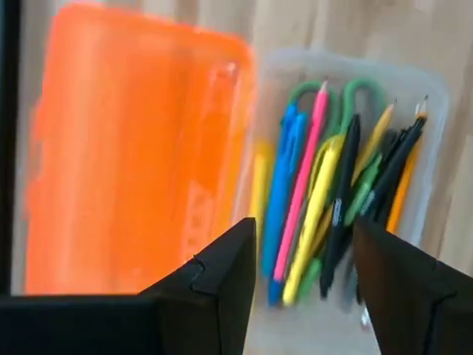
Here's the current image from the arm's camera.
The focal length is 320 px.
> Turn the photo upside down with a half-turn. Is the green scissor handles located at x=348, y=98 then to the left or right of the orange lid located at x=132, y=148?
left
> Going by the picture, should the orange lid located at x=132, y=148 be shifted left or right to make it less off-centre?
right
> Does the left half of the photo contain less or more of the green scissor handles located at x=348, y=98 than the right half?
less
